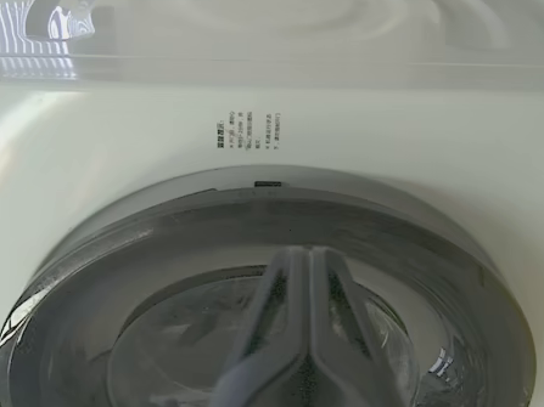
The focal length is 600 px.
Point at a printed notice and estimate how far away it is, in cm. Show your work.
Position in the image: (248, 130)
Edges: (214, 130), (281, 130)
Size in the image = 281 - 214 = 67 px
Actual size ~ 4.7 cm
Depth = focal length * actual size / size in the image = 600 * 4.7 / 67 = 42.1 cm
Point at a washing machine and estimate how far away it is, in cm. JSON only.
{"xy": [91, 124], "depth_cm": 40.7}
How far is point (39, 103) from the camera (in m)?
0.397
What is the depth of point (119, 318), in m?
0.468
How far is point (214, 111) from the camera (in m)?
0.407
